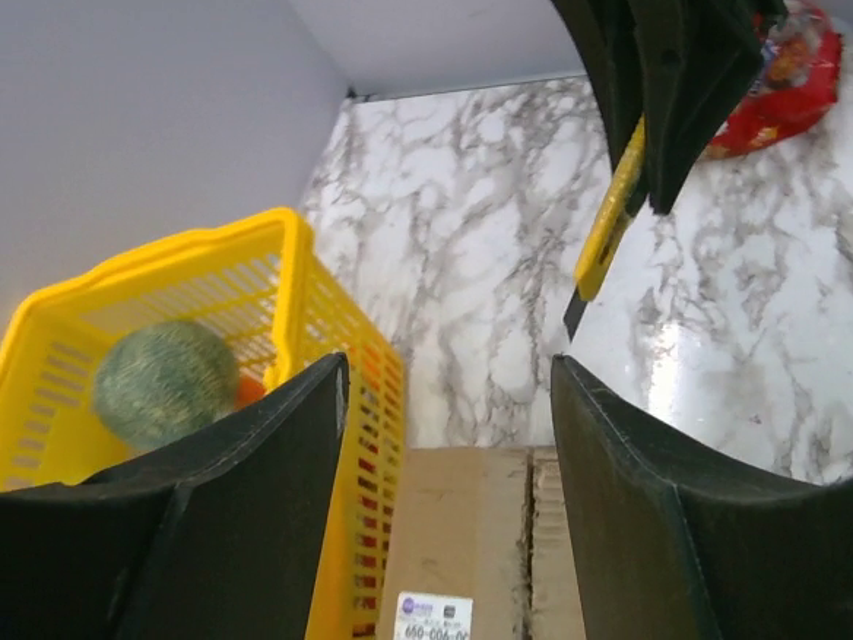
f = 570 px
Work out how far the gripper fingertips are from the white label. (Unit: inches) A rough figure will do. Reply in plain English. Around 9 inches to the white label.
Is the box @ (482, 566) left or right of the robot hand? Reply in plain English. Right, that's it.
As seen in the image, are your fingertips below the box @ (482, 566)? No.
